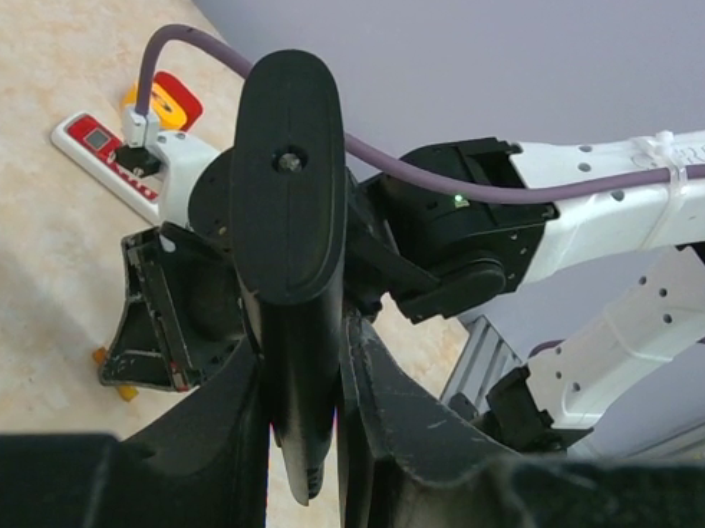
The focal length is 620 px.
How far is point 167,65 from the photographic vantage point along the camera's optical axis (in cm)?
73.2

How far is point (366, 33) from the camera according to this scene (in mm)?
865

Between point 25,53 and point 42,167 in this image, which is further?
point 25,53

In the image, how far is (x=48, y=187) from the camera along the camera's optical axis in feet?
1.608

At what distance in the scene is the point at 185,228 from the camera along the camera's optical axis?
0.365m

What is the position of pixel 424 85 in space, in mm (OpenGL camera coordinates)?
(98, 247, -861)

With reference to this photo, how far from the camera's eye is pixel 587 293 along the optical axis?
88.2cm

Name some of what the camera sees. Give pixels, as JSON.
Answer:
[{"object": "remote control", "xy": [106, 162]}]

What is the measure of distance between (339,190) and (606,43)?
0.796m

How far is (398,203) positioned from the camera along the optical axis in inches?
12.77

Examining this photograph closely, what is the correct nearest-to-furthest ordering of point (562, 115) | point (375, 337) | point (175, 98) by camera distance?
point (375, 337) < point (175, 98) < point (562, 115)

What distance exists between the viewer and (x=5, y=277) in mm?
417

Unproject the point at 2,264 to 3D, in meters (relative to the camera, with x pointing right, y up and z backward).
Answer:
(-0.247, -0.001, -0.420)

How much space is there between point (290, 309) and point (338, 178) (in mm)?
18

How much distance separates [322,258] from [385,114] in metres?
0.845

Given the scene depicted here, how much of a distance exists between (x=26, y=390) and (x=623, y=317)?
44.0 centimetres

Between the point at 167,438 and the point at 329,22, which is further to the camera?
the point at 329,22

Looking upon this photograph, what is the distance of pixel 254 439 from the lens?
9.6 centimetres
